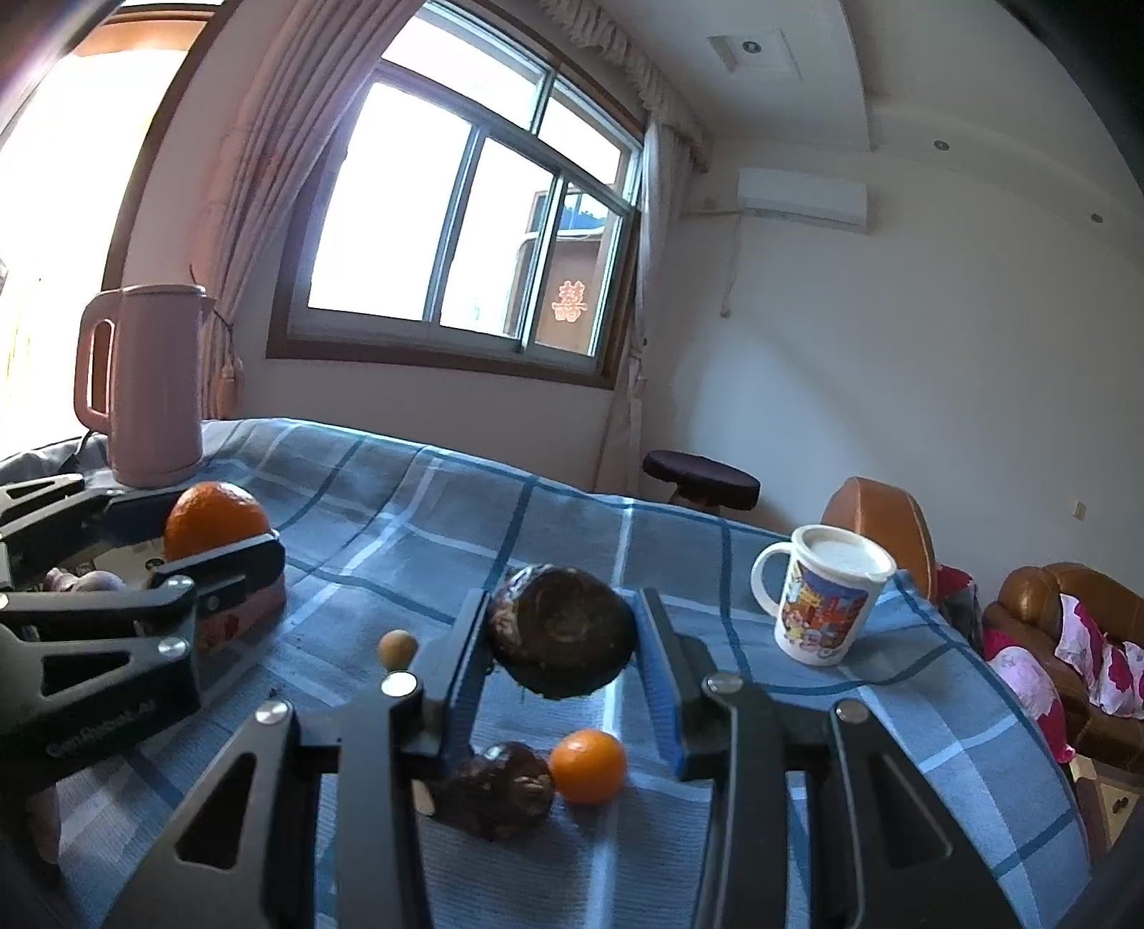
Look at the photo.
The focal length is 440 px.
### I want a half-size crop that includes the small yellow fruit at pixel (399, 647). Which half do I discard, left or right?
Right.

### If the camera faces along -z, as in OpenGL, which would have the smaller z coordinate, the dark brown wrinkled fruit at pixel (562, 630) or the small yellow fruit at pixel (399, 647)?
The small yellow fruit.

### True or false: from the camera, it is false that the small stray orange at pixel (590, 762) is left of the small yellow fruit at pixel (399, 647)?
True.

